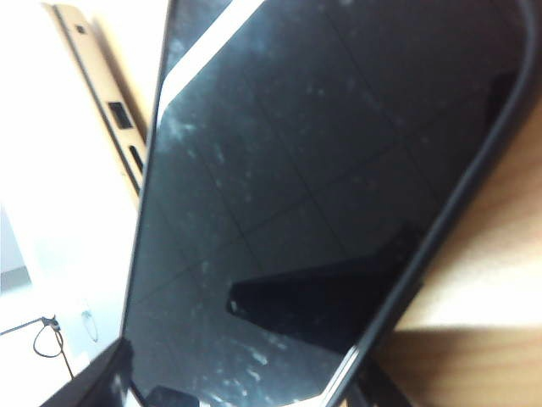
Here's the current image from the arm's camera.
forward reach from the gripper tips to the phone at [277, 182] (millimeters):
15
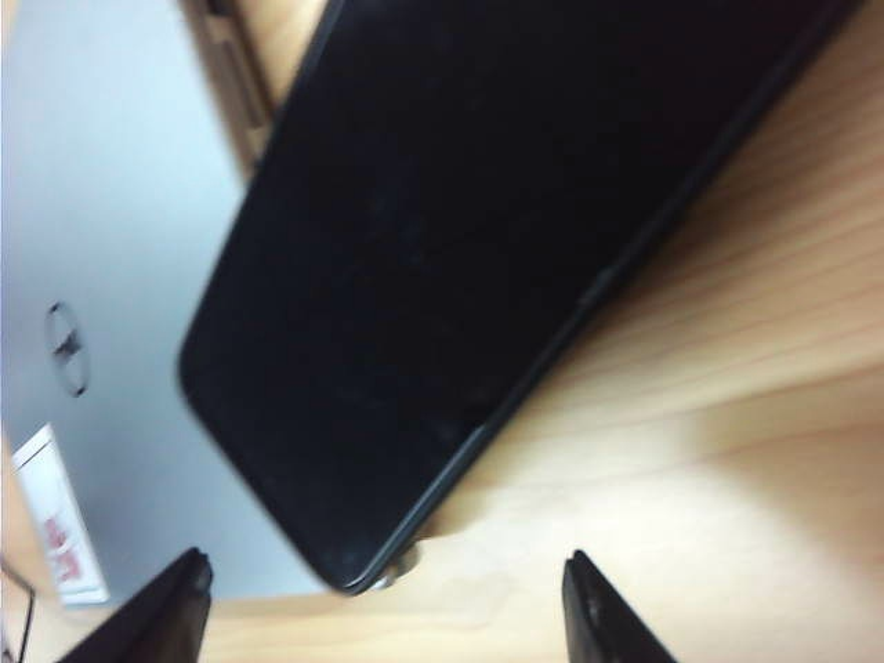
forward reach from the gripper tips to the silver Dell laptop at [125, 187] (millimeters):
133
